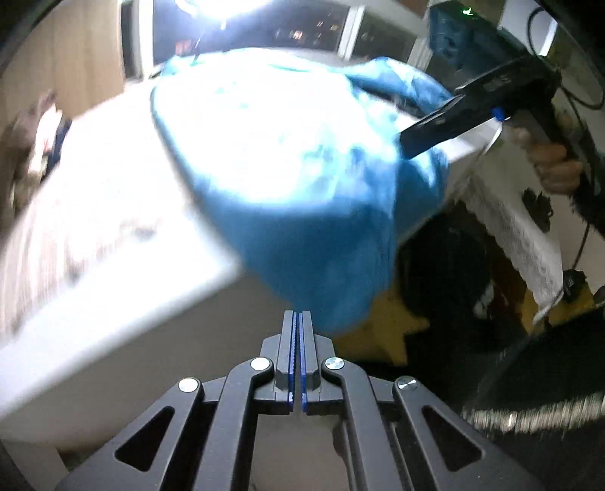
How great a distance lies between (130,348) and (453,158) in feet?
1.973

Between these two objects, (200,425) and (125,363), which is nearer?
(200,425)

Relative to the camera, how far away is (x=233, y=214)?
183 millimetres

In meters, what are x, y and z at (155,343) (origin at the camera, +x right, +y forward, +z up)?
(-0.104, 0.135, -0.064)

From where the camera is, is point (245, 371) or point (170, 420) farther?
point (245, 371)

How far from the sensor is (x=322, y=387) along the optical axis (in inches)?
2.72

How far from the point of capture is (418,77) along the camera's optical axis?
42.8 cm

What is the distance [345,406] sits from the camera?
59 mm

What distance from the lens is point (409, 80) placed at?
0.434m

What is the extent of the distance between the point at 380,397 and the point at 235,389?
0.046 meters

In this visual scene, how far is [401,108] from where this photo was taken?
1.505 feet

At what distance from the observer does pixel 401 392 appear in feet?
0.196

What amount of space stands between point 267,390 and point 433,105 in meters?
0.663

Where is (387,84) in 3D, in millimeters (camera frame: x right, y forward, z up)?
(215, 429, 418)

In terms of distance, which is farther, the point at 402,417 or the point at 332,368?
the point at 332,368

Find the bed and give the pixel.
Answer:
(95, 287)

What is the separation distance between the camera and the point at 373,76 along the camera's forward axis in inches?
16.82

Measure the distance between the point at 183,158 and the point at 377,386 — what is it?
0.256 metres
